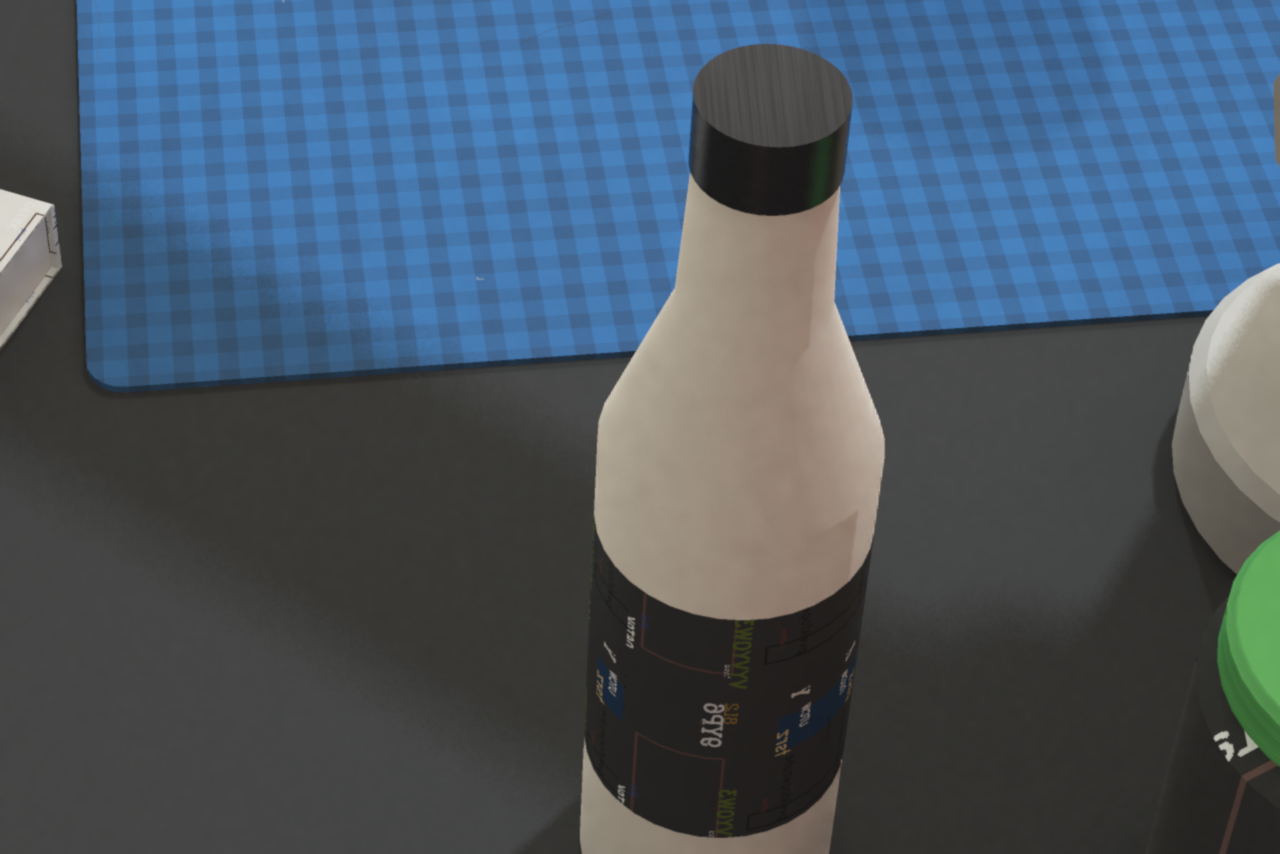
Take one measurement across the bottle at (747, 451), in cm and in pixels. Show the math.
Real size ≈ 5.9 cm
Edge pixels: (597, 444), (883, 459)
Size in the image = sqrt((883 - 597)^2 + (459 - 444)^2) = 286 px
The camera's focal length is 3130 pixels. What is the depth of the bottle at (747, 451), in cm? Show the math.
Depth = focal length * real size / size in the image = 3130 * 5.9 / 286 = 64.6 cm
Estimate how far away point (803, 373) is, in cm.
61.8
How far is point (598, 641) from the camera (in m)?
0.68
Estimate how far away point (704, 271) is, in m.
0.60
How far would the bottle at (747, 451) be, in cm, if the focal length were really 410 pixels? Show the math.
Depth = focal length * real size / size in the image = 410 * 5.9 / 286 = 8.5 cm
